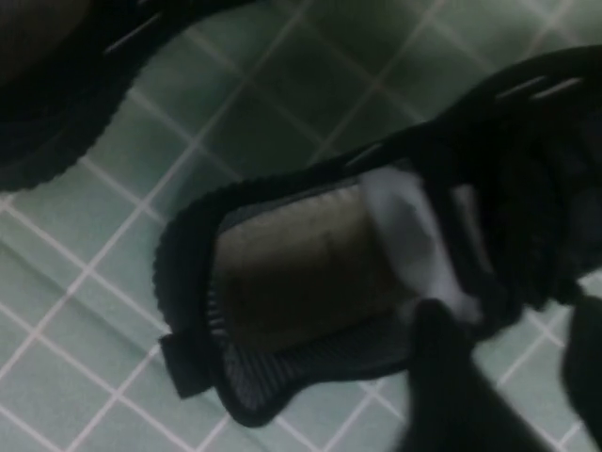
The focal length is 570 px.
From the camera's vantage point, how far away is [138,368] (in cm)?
26.2

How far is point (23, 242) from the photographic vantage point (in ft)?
0.840

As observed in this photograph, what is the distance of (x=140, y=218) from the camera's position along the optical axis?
0.260 meters

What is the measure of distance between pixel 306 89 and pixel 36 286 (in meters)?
0.151

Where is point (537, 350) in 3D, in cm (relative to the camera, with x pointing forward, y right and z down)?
(27.8, 11.5, 5.4)

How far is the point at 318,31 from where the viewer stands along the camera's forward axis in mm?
266

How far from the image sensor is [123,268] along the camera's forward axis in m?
0.260

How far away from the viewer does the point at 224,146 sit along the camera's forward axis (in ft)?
0.865

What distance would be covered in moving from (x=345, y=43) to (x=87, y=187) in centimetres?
13.6

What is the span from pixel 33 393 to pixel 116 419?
38 mm

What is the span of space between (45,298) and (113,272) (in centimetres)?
3.2

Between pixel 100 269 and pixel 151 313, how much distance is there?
0.030 metres

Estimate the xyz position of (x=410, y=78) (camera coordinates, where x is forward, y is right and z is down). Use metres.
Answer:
(0.271, 0.053, -0.075)

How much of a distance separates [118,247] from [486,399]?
0.215 meters

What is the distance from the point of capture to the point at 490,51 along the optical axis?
0.905 feet

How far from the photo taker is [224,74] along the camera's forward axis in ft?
0.866

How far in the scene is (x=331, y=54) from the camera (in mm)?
267

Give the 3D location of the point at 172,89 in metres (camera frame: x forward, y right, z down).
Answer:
(0.263, -0.058, -0.068)
